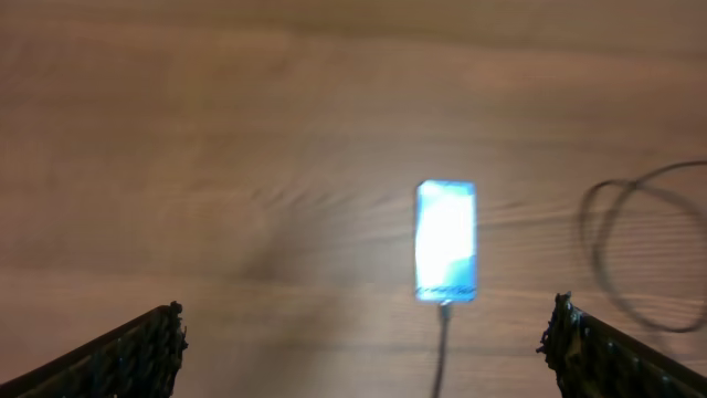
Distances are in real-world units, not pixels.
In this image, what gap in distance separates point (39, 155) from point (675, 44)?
37.75 inches

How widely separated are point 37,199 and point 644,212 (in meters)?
0.83

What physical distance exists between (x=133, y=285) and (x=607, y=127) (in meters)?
0.70

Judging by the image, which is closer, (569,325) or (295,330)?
(569,325)

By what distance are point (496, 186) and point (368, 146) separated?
0.19 metres

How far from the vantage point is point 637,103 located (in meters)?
0.54

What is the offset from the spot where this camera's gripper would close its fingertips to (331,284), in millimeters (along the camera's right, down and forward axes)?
(-28, 76, 369)

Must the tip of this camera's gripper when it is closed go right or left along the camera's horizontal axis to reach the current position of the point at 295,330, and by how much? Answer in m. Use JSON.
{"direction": "left", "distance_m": 0.073}

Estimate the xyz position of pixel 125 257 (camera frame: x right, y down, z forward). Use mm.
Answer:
(-295, 73, 458)

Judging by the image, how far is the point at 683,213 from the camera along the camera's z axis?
509 millimetres

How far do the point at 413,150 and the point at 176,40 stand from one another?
385 millimetres

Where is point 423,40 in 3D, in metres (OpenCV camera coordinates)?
(0.105, -0.243, 0.545)

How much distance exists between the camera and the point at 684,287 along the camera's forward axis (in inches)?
19.18

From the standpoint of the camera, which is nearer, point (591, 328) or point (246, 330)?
point (591, 328)

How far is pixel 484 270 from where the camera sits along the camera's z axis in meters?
0.48

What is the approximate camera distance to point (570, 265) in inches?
19.11

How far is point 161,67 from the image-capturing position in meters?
0.51

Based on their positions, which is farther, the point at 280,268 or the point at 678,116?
the point at 678,116

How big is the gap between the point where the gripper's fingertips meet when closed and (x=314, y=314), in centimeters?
38.1

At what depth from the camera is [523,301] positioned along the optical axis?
472mm

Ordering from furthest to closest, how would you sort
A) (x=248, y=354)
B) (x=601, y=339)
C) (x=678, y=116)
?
(x=678, y=116), (x=248, y=354), (x=601, y=339)

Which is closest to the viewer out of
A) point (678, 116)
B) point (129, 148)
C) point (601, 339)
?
point (601, 339)

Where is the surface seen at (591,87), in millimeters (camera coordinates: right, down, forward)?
(363, -171, 544)

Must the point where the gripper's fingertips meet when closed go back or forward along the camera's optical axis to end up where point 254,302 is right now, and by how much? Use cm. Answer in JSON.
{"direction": "forward", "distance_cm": 35.9}

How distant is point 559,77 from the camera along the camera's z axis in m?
0.54

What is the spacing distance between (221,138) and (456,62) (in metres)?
0.36

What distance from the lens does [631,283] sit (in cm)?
48.4
